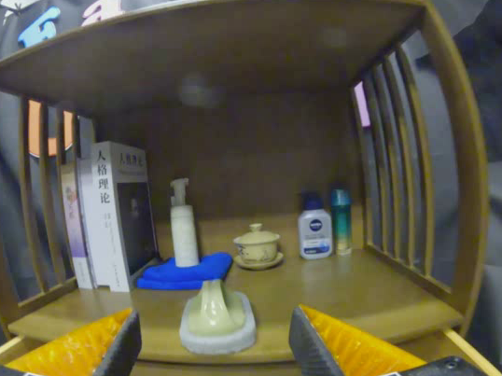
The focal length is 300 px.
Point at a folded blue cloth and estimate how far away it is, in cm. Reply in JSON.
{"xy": [186, 271], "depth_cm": 46.9}
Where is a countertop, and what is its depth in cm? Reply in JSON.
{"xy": [361, 293], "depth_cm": 34.6}
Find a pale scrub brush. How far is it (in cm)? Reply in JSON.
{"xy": [217, 319], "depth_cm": 25.8}
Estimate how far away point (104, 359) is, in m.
0.091
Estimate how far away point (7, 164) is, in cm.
101.2
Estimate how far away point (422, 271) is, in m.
0.315
